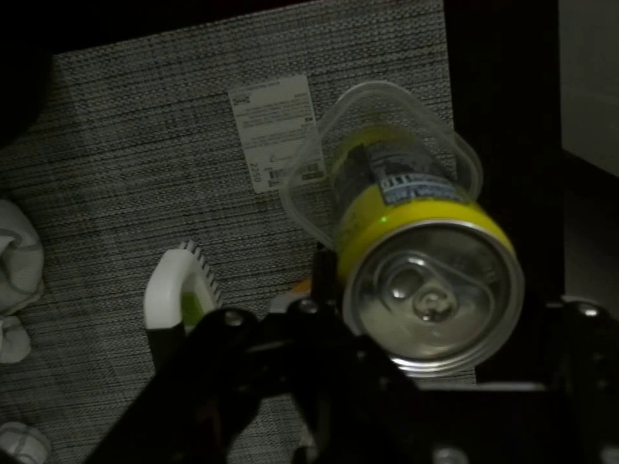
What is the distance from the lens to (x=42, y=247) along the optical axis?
0.297 m

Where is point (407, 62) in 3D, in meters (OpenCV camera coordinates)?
(0.054, -0.094, 0.259)

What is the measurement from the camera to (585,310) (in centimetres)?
12.2

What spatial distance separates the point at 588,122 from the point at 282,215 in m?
0.330

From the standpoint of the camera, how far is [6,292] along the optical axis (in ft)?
0.992

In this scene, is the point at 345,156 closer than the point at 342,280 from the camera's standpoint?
No

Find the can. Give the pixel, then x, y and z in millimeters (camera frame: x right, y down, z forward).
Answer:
(413, 226), at (31, -2, 137)

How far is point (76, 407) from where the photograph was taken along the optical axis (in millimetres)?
369

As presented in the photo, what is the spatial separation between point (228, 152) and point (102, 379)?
0.203 metres

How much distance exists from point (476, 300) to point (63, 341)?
1.011 feet

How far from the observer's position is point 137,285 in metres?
0.324

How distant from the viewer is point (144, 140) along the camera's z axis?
11.20 inches

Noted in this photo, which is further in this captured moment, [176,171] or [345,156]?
[176,171]

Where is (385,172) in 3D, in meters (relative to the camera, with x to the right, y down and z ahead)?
(0.028, -0.022, 0.172)

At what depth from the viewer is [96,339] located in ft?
1.128

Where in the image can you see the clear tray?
[306,196]

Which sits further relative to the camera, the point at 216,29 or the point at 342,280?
the point at 216,29

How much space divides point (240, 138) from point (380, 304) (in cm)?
16.6

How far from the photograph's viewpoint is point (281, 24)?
0.255m
